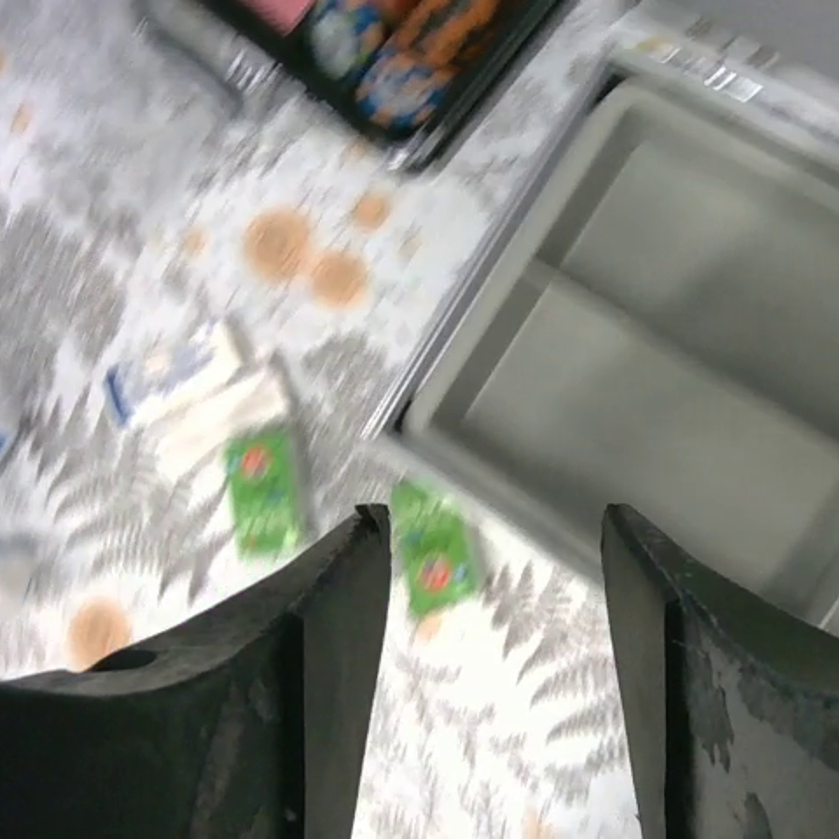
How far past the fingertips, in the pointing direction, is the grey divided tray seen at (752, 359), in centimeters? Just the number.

10.7

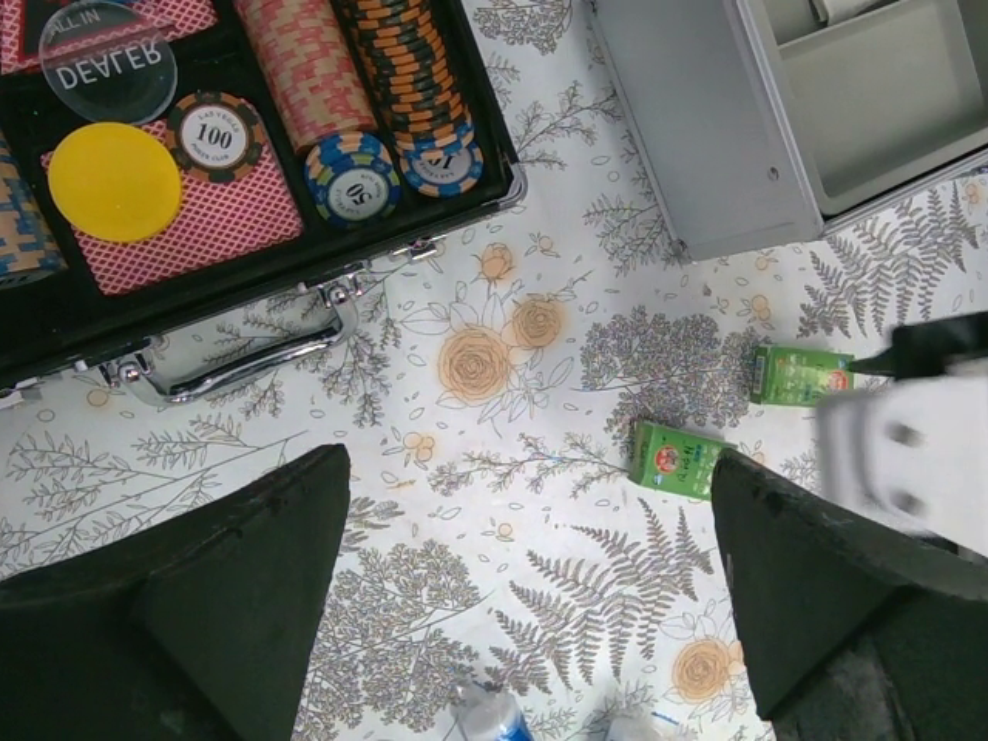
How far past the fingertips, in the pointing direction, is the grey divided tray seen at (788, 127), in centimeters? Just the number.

16.6

